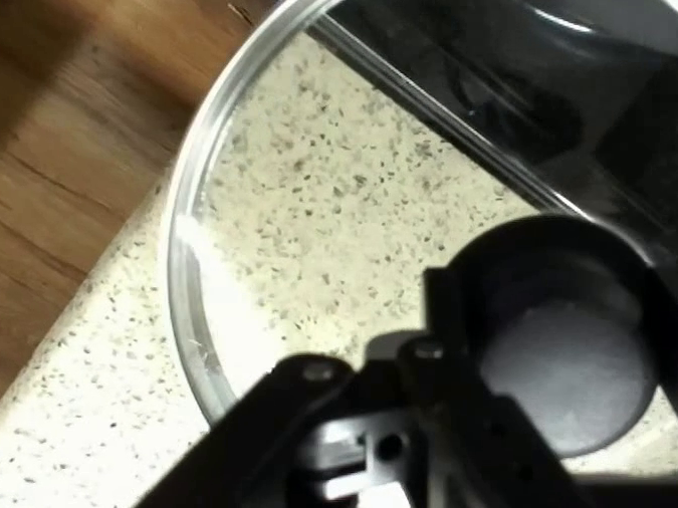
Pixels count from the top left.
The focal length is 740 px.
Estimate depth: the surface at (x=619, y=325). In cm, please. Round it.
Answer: 15 cm
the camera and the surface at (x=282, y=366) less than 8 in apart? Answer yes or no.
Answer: yes
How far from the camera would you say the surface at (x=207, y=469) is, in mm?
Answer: 99 mm
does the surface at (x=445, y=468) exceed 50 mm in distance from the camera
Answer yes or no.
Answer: yes
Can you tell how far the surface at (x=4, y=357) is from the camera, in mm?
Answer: 1216 mm
